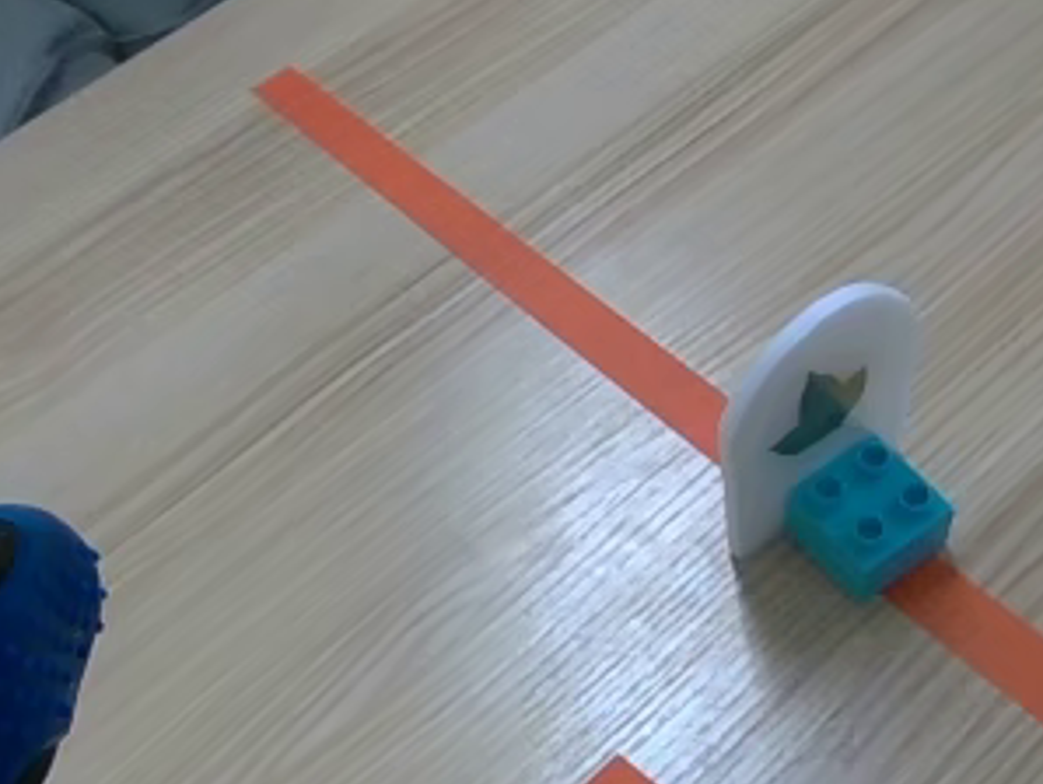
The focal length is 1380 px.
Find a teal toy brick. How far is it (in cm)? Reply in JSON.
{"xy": [862, 516], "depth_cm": 36.3}
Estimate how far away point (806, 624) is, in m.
0.375
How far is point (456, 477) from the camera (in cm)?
42.5
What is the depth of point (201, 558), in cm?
42.5
